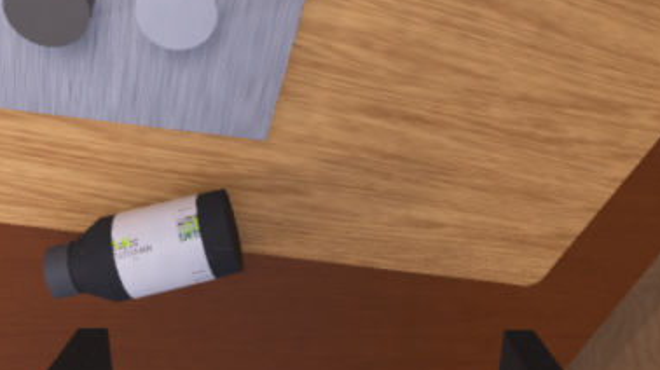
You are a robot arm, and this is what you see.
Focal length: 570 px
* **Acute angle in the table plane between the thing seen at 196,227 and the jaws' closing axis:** 9°
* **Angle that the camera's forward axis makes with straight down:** 42°
